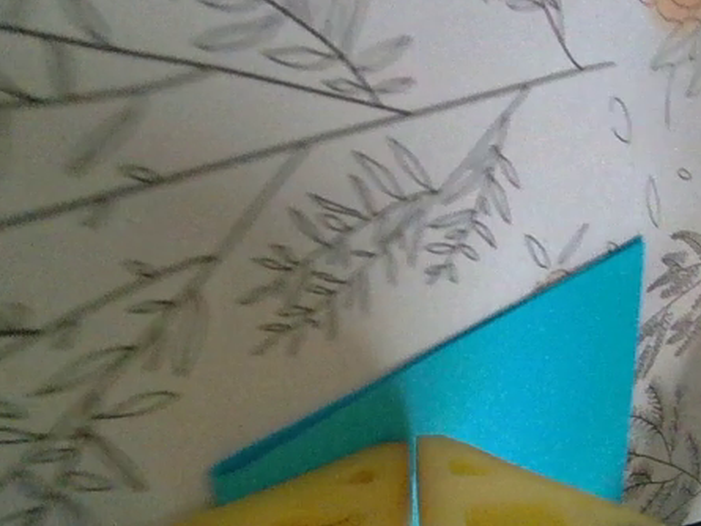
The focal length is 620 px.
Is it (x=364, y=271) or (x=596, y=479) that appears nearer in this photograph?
(x=364, y=271)

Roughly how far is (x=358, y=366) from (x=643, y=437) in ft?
0.337

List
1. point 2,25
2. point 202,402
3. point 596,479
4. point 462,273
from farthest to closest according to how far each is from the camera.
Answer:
point 596,479 → point 462,273 → point 202,402 → point 2,25

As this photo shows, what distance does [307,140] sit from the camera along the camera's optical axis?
0.233ft

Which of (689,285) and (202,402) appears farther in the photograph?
(689,285)

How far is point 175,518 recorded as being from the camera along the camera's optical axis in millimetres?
73

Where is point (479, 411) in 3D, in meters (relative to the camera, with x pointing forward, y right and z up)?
(0.104, 0.022, -0.025)

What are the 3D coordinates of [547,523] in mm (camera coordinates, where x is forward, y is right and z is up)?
(69, 22, -30)

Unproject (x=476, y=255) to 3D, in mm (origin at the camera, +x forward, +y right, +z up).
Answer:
(94, 20, 1)

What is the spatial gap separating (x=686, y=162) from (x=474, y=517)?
0.098 meters

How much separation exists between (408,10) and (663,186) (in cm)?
8.0

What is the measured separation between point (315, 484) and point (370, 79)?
5.0 cm

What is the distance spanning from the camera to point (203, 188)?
0.065 metres

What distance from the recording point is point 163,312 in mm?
66

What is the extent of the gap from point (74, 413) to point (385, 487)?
0.117 feet

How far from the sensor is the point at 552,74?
94mm

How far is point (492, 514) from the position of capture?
2.79 inches

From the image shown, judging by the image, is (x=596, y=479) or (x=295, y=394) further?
(x=596, y=479)

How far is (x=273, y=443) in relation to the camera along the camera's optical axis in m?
0.079

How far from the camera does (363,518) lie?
69 millimetres

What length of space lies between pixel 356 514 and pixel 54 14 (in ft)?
0.193

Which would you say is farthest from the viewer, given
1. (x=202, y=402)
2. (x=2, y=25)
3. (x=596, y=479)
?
(x=596, y=479)

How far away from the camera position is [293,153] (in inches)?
2.76
